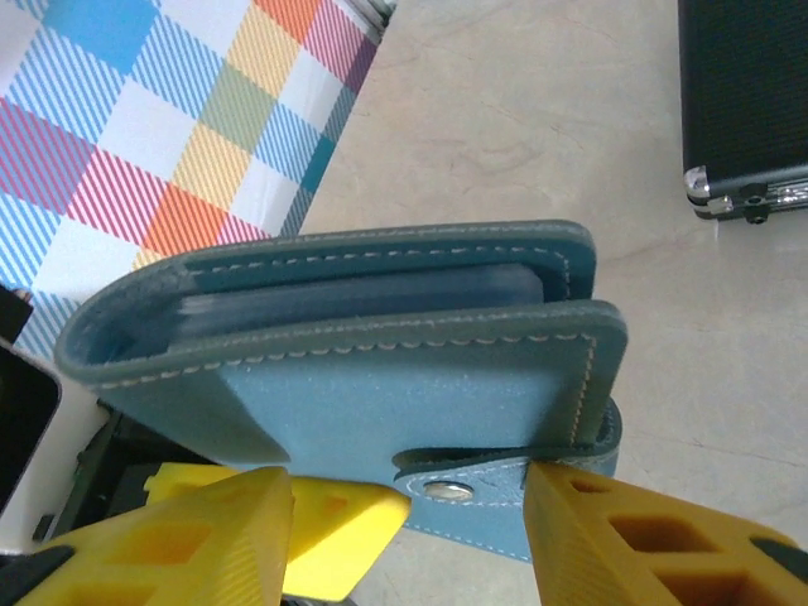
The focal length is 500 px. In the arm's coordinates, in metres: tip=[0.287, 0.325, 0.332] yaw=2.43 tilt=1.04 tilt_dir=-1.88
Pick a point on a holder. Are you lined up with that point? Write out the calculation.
Holder: at (379, 366)
Going straight down, the gripper lands at: (461, 499)
Gap right in the image ≈ 0.019 m (measured parallel to the ground, though from here the point appears left of the landing spot)
Gap up in the image ≈ 0.012 m
Image right, in the arm's axes = (cos(yaw), sin(yaw)) = (cos(2.43), sin(2.43)) = (-0.757, 0.653)
Image up, in the arm's axes = (-sin(yaw), cos(yaw)) = (-0.653, -0.757)
Move = gap right × image right + gap up × image up = 0.019 × (-0.757, 0.653) + 0.012 × (-0.653, -0.757) = (-0.022, 0.003) m
New position = tip + move = (0.287, 0.325) + (-0.022, 0.003) = (0.265, 0.328) m
Length of the move = √((-0.022)² + 0.003²) = 0.022 m
Lined up (within 0.02 m)? 0.022 ≥ 0.02, so no
